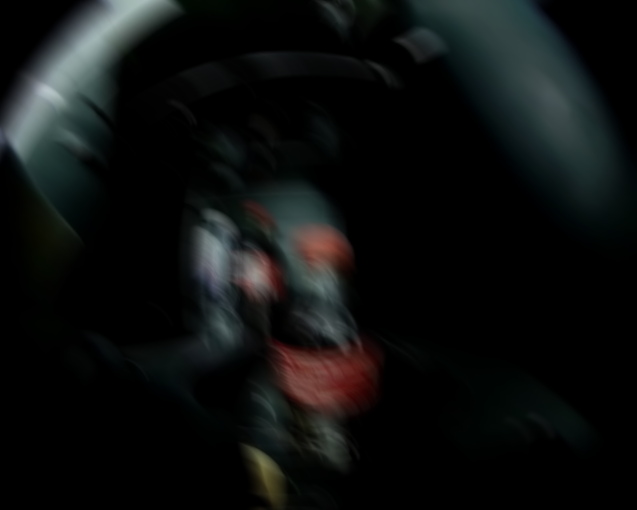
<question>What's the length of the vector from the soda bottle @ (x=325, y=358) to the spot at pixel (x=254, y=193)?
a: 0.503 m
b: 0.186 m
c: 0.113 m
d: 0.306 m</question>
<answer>d: 0.306 m</answer>
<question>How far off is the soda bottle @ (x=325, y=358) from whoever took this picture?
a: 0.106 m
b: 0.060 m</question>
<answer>b: 0.060 m</answer>
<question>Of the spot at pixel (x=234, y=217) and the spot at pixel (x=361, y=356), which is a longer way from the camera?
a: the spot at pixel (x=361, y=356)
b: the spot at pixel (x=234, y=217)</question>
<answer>b: the spot at pixel (x=234, y=217)</answer>
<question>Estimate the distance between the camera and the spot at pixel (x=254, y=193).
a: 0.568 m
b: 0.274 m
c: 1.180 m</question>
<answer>b: 0.274 m</answer>
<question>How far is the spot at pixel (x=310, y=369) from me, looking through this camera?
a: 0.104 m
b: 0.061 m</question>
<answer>b: 0.061 m</answer>
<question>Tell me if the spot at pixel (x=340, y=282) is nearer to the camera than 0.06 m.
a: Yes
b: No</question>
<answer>b: No</answer>
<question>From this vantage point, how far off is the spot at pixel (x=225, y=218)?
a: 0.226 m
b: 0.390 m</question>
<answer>a: 0.226 m</answer>
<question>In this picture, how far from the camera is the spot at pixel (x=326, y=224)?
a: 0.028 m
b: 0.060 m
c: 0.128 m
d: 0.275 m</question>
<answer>d: 0.275 m</answer>
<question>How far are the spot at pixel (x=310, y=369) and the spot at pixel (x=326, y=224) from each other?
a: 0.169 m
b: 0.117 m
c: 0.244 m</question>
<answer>c: 0.244 m</answer>
